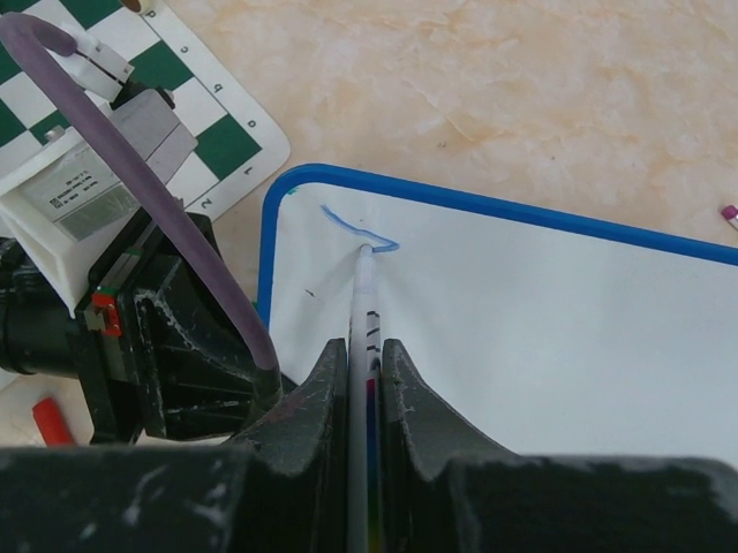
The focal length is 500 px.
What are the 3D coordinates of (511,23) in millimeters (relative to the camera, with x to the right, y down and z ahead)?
(115, -204, 398)

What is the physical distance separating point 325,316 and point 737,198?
36.6 centimetres

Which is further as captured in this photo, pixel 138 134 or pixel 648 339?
pixel 648 339

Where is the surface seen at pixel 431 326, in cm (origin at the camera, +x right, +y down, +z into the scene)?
(2.7, 2.1, 21.2)

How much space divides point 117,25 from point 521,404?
378mm

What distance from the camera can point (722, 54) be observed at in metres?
0.409

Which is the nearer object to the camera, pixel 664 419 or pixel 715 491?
pixel 715 491

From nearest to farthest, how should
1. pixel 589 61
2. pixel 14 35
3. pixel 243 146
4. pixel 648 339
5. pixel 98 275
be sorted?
1. pixel 14 35
2. pixel 98 275
3. pixel 648 339
4. pixel 243 146
5. pixel 589 61

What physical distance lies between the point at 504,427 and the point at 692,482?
23.4cm

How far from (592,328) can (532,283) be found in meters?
0.037

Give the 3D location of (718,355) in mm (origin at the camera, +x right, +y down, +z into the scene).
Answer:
(152, 34, 210)

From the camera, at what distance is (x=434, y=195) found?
0.172 metres

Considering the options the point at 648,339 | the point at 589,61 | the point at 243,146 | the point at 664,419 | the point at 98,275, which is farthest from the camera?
the point at 589,61

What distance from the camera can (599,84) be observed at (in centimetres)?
39.4

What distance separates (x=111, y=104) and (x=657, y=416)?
0.269 m

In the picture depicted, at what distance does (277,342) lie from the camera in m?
0.225

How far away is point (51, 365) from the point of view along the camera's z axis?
0.203 meters

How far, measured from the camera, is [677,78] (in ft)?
1.317

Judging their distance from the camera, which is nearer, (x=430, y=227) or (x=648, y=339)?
(x=430, y=227)

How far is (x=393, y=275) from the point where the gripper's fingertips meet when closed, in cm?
5.2

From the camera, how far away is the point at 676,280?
7.31 inches

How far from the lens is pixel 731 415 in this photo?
23.6cm

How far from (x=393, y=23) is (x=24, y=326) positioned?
32.9cm

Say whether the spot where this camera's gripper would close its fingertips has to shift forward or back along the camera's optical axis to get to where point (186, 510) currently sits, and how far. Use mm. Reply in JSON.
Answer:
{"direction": "back", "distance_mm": 117}

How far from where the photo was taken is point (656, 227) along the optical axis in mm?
376

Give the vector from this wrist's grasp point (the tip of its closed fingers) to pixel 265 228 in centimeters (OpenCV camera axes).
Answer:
(-3.8, -3.9, 3.6)

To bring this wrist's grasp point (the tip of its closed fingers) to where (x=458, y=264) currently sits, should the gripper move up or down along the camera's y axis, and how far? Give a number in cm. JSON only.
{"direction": "up", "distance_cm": 2.6}
